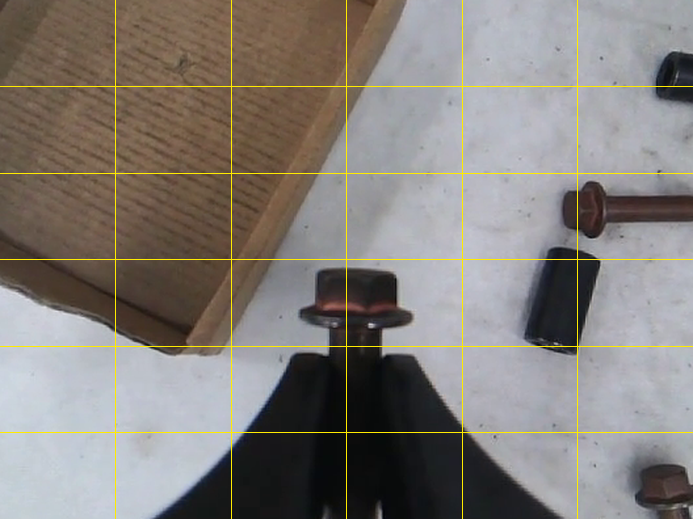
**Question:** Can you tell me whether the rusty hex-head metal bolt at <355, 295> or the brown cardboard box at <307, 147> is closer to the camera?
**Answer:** rusty hex-head metal bolt

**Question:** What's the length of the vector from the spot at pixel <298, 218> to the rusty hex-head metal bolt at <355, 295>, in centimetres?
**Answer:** 13.5

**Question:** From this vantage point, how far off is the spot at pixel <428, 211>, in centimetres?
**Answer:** 23.9

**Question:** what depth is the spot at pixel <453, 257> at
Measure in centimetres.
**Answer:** 23.6

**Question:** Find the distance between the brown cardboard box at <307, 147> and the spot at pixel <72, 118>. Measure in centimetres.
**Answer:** 10.3

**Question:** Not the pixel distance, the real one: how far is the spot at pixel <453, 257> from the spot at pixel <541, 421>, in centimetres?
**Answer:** 6.3

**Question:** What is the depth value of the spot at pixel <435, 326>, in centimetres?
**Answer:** 23.2

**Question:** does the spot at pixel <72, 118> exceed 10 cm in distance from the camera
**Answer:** yes

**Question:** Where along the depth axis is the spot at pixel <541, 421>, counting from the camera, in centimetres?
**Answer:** 22.6

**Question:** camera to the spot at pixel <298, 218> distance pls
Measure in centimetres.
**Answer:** 23.9

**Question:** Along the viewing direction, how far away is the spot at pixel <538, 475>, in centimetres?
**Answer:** 22.3

